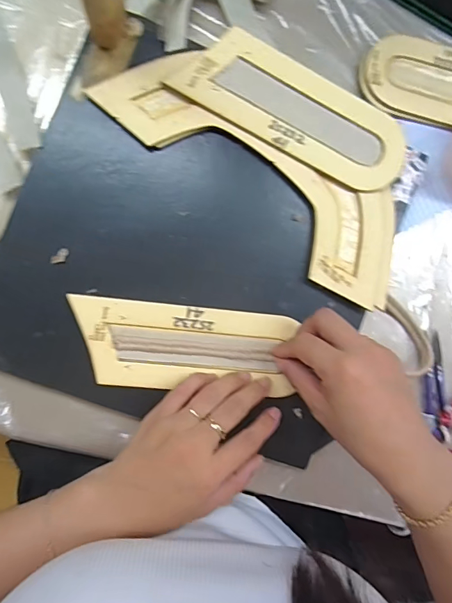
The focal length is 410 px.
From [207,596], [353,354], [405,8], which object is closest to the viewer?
[207,596]

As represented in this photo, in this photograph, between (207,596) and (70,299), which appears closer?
(207,596)

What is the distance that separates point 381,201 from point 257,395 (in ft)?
0.640

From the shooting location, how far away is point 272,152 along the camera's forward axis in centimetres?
33.6

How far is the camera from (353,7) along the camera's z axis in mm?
371

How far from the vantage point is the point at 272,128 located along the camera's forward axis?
0.333 meters

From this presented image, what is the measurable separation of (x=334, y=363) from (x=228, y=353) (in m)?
0.097

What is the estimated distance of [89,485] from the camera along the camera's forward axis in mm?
292

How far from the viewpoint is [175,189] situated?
33.6cm

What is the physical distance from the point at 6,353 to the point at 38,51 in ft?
0.821

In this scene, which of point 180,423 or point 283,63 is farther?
point 283,63

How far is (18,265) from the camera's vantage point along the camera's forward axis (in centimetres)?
32.2

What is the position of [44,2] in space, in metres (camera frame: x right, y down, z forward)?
(-0.151, -0.249, 0.340)

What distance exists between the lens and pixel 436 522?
0.268 metres

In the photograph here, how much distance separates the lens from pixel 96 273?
332mm

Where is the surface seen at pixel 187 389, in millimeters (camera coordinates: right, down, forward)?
(-30, 68, 314)

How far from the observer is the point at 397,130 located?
13.57 inches

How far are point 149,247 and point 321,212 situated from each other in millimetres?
146

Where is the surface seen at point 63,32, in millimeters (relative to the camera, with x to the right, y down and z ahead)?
(-135, -223, 338)

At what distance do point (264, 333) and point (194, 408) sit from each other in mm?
86

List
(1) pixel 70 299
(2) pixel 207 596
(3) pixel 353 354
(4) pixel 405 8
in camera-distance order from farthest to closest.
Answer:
(4) pixel 405 8 → (1) pixel 70 299 → (3) pixel 353 354 → (2) pixel 207 596

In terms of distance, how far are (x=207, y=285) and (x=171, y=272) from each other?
3.1 centimetres
